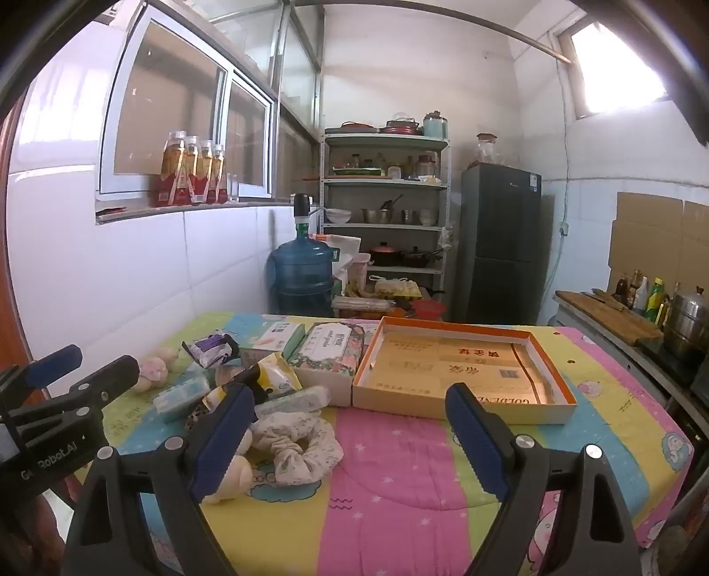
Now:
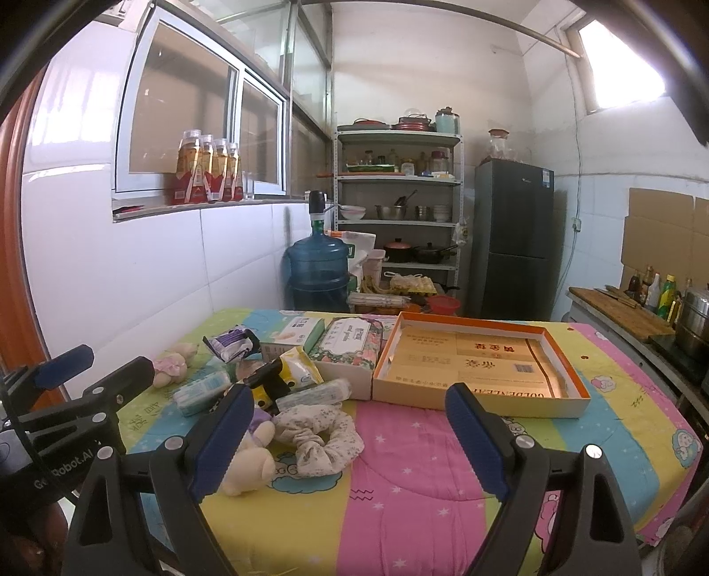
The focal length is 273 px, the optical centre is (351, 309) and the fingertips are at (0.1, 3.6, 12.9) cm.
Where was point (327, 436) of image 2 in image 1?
[306, 443]
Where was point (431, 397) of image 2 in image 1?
[413, 404]
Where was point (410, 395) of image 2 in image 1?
[391, 402]
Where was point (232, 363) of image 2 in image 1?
[212, 368]
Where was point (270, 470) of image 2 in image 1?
[247, 478]
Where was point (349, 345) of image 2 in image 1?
[329, 351]
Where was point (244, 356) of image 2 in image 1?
[223, 362]
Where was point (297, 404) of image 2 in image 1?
[274, 411]
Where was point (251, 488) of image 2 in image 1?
[230, 497]
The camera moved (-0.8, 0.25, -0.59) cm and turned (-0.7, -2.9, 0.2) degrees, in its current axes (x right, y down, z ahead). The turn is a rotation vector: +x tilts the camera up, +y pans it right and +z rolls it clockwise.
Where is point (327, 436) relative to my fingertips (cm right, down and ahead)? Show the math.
Same point in image 1: (306, 443)
Lens distortion: small
Without the rotation = (306, 443) rotated by (0.7, 2.9, -0.2) degrees = (321, 438)
Shift in x = 321 - 327 = -6 px, too small to triangulate
Depth by eye ~ 27.0 cm
Right of the camera ~ -2.5 cm
Down from the camera ~ 13.7 cm
Offset = (right, down, depth) - fingertips = (-2.5, 13.7, 27.0) - (0.1, 3.6, 12.9) = (-2.6, 10.1, 14.1) cm
Would closing now pinch that exact spot? no
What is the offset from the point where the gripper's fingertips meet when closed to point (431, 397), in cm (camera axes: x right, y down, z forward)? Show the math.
Same point in image 1: (413, 404)
Lens distortion: small
Without the rotation = (413, 404) rotated by (0.7, 2.9, -0.2) degrees = (428, 401)
Shift in y = 401 - 397 = 4 px, too small to triangulate
Depth by eye ~ 30.1 cm
Right of the camera ~ 9.5 cm
Down from the camera ~ 10.5 cm
Offset = (right, down, depth) - fingertips = (9.5, 10.5, 30.1) - (0.1, 3.6, 12.9) = (9.4, 6.9, 17.2) cm
Would closing now pinch that exact spot? no
